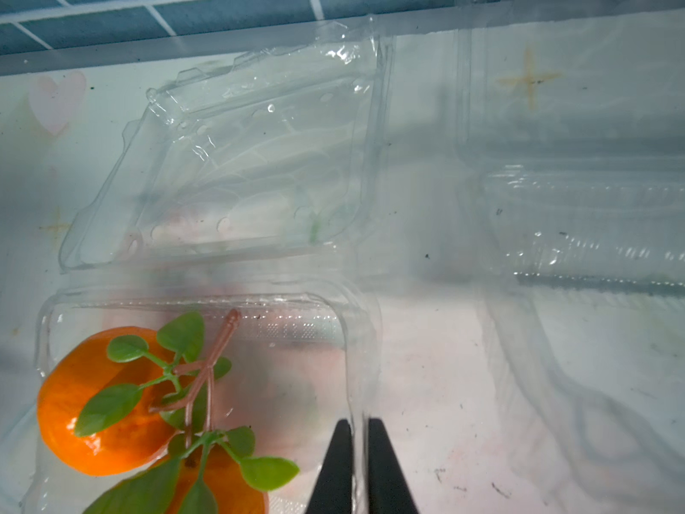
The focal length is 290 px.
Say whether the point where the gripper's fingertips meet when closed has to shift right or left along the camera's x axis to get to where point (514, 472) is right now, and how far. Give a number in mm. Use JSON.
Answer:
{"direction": "right", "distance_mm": 86}

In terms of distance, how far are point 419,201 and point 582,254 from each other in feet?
0.301

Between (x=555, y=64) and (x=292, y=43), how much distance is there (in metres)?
0.169

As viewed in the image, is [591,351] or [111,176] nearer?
[591,351]

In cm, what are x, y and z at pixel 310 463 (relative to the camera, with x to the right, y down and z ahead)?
(-1.9, 11.2, 16.6)

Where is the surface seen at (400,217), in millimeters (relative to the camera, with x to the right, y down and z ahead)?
(36, -22, 176)

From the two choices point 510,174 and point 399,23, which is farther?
point 399,23

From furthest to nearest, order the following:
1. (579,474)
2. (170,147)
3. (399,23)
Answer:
1. (170,147)
2. (399,23)
3. (579,474)

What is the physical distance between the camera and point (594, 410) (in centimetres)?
14.2

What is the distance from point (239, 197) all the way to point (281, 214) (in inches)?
1.29

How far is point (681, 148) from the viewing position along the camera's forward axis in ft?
0.496

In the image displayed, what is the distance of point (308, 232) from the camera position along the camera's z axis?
0.610 feet

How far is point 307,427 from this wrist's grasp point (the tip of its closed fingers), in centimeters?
8.9

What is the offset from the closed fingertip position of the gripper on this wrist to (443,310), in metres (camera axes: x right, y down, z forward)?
(0.054, -0.024, 0.070)

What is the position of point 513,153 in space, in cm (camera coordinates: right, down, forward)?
(10.1, -5.6, 16.8)

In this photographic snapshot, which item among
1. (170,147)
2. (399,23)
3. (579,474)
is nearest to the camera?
(579,474)

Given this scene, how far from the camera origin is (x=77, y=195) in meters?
0.225

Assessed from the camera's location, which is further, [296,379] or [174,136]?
[174,136]

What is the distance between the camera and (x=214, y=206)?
20.2 centimetres

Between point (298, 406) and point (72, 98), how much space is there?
28.1cm

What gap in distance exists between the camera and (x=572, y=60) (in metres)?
0.169

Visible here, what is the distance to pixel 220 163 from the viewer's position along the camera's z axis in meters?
0.205

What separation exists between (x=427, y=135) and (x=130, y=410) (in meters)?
0.196

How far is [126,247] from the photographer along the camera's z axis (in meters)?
0.210

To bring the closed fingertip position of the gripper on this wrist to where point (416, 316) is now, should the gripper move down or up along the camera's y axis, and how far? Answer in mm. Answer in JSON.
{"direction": "up", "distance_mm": 21}

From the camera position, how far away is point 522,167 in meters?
0.166

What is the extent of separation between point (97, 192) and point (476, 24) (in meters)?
0.284
